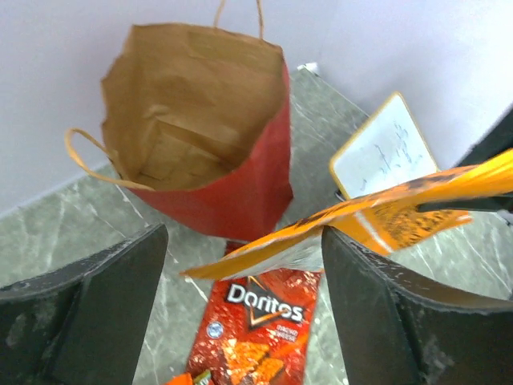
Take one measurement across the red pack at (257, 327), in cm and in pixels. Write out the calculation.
Actual span ≈ 16.7 cm
Edges: (203, 318), (308, 336)
Span in pixels = √((308 − 203)² + (336 − 318)²) = 107 px
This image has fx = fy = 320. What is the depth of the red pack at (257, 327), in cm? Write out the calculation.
Depth = focal length × actual span ÷ span in pixels = 320 × 16.7 ÷ 107 = 49.9 cm
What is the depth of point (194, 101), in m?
0.573
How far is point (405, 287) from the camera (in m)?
0.075
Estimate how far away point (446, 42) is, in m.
0.636
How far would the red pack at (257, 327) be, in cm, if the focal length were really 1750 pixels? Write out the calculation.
Depth = focal length × actual span ÷ span in pixels = 1750 × 16.7 ÷ 107 = 273.1 cm
